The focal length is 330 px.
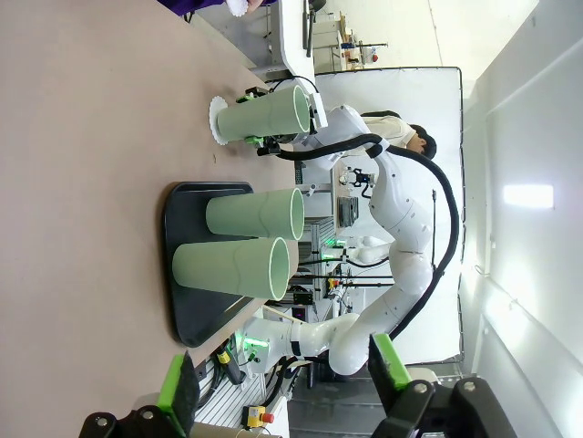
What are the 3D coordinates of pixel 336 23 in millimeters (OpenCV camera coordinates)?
(625, -2493, 3506)

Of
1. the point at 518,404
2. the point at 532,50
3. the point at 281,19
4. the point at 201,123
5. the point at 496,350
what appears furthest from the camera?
the point at 496,350

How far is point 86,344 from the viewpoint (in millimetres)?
300

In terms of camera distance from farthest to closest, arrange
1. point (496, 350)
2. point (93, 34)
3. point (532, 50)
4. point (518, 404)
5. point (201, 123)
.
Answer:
point (496, 350)
point (518, 404)
point (532, 50)
point (201, 123)
point (93, 34)

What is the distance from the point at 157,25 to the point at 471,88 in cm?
436.1

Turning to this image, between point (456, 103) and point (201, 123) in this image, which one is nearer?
point (201, 123)

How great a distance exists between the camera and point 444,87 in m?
3.056

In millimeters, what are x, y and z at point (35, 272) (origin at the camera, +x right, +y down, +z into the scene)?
(-231, 42, 243)

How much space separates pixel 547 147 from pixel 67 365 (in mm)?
3728

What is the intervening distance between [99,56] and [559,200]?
137.01 inches

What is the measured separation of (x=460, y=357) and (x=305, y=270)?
3190mm

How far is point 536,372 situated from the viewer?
2.567m

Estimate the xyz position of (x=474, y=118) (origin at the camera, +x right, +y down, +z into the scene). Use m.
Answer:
(2.572, -1.479, 3.848)

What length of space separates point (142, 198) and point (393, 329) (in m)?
0.688

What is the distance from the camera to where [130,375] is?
365 mm

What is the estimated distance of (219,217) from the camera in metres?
0.543

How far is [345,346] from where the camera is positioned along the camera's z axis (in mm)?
868

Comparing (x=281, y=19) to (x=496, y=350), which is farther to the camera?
(x=496, y=350)

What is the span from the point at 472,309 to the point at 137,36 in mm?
5209

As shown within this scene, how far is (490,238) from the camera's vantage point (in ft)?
13.046

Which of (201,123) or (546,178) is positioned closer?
(201,123)

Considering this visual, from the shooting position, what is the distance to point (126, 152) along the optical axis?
0.373 metres

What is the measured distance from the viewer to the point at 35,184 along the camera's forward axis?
0.797 ft
